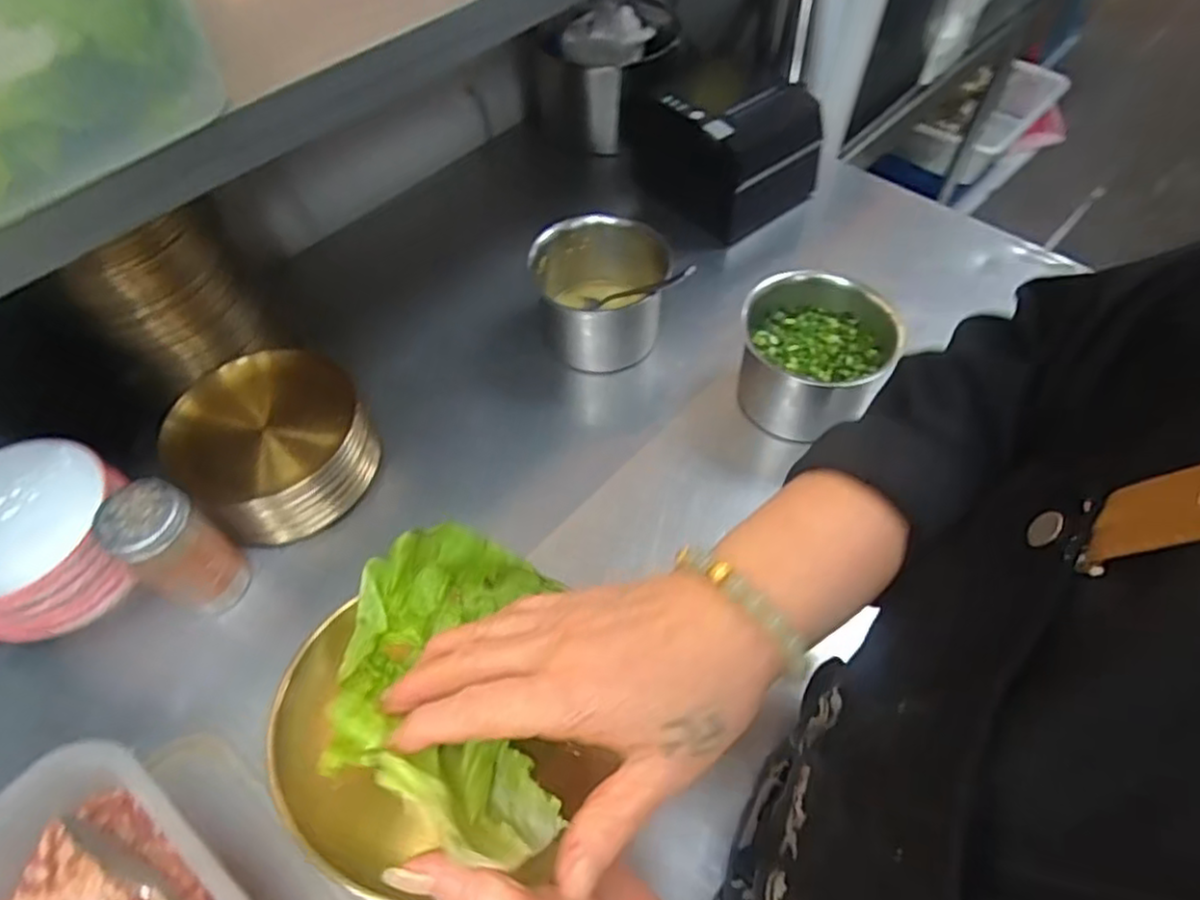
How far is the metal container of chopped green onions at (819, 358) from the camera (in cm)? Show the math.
Opposite edges: (809, 270), (809, 443)
True size ≈ 15.8 cm
Size in pixels = 443 - 270 = 173 px
Focal length ≈ 690 px
Depth = focal length * true size / size in pixels = 690 * 15.8 / 173 = 63.0 cm
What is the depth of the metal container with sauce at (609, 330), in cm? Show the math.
Opposite edges: (597, 213), (597, 374)
True size ≈ 16.1 cm
Size in pixels = 374 - 213 = 161 px
Depth = focal length * true size / size in pixels = 690 * 16.1 / 161 = 69.0 cm
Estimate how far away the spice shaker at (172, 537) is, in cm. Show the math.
Opposite edges: (112, 493), (237, 602)
True size ≈ 12.8 cm
Size in pixels = sqrt((237 - 112)^2 + (602 - 493)^2) = 166 px
Depth = focal length * true size / size in pixels = 690 * 12.8 / 166 = 53.2 cm
